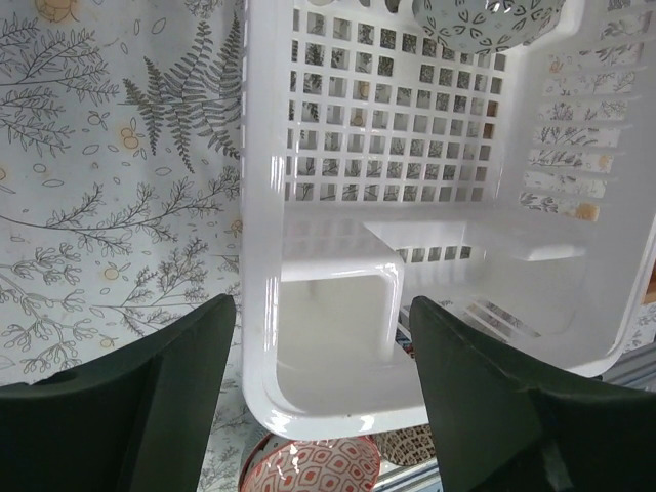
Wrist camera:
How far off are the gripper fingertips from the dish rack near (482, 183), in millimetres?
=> 300
